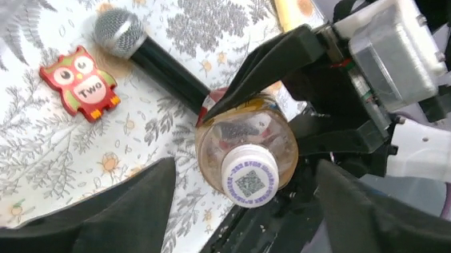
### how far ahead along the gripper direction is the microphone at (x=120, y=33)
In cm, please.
19.5 cm

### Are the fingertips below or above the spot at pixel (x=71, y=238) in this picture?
above

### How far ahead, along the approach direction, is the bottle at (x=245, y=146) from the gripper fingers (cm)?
1.9 cm

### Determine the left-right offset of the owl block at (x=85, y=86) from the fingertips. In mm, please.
166 mm left

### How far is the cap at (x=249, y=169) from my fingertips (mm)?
10 mm

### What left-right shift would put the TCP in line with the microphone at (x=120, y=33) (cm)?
13.1 cm left

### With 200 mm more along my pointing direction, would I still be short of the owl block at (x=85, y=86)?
no

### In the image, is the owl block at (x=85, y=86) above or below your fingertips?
above

